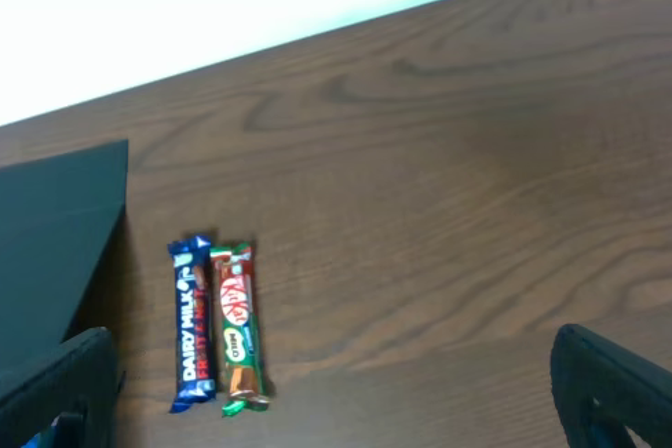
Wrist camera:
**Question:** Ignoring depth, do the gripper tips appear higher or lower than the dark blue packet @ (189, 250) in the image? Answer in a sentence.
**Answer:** The gripper tips are lower in the image.

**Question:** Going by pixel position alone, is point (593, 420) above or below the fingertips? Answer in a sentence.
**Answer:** In the image, point (593, 420) is below the fingertips.

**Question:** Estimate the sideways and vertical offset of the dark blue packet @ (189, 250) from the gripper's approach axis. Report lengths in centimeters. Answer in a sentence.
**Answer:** To center the dark blue packet @ (189, 250) on the tool axis, the gripper moves 12.9 cm to the left and 14.3 cm down.

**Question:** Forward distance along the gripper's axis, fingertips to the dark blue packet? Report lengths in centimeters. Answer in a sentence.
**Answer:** The approach depth from the fingertips to the dark blue packet is about 28.1 cm.

